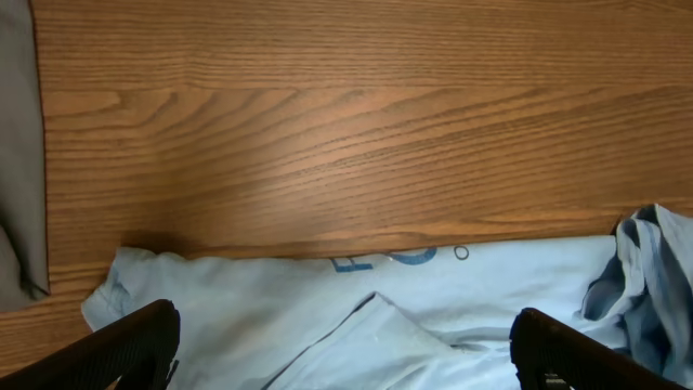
Relative to the end effector, the blue cloth @ 639,291 falls on the right.
The camera sees the blue cloth @ 639,291 at a depth of 35.1 centimetres.
